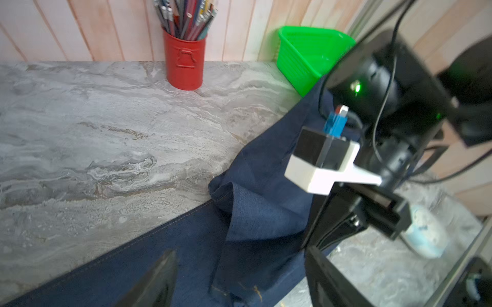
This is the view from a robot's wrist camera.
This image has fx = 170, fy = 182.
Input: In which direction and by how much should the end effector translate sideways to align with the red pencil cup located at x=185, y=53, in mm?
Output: Left 112 millimeters.
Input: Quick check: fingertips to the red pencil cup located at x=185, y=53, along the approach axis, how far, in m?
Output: 0.360 meters.
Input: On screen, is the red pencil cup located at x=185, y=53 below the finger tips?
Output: No.
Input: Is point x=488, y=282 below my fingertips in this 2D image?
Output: Yes.
